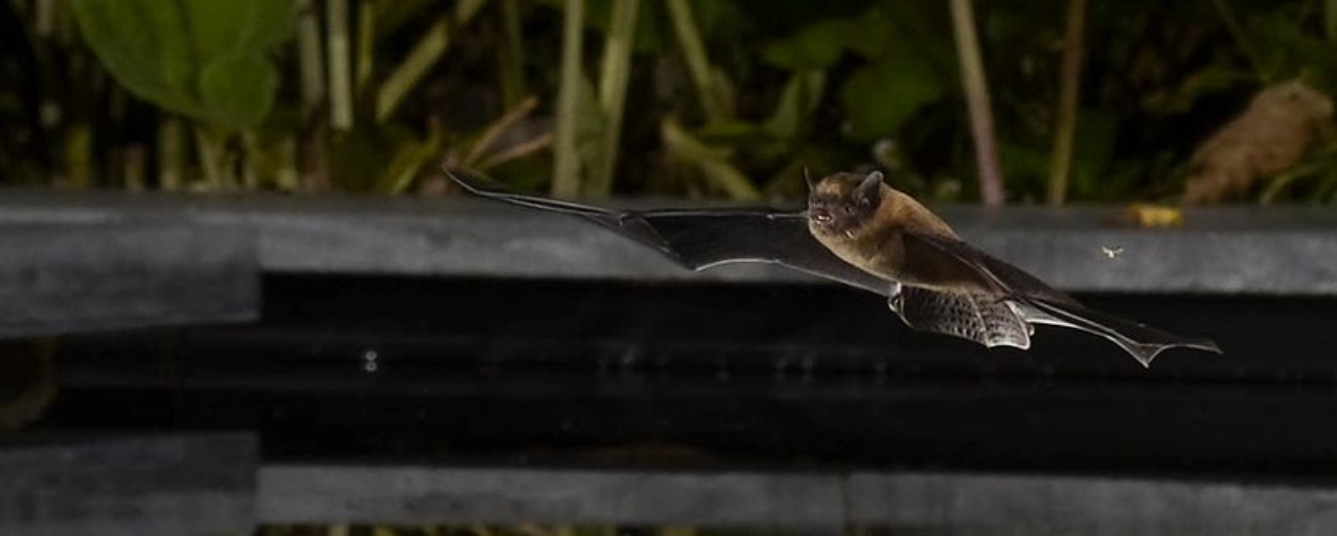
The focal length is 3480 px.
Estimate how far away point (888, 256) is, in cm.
83.1
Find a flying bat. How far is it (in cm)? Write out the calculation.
Pixel: (867, 262)
Edges: (451, 167), (1214, 344)
Apparent span = √((1214 − 451)² + (344 − 167)²) = 783 px
True span ≈ 19.0 cm
Distance = focal length × true span ÷ apparent span = 3480 × 19.0 ÷ 783 = 84.4 cm
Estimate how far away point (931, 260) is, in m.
0.840
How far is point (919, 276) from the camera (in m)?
0.833
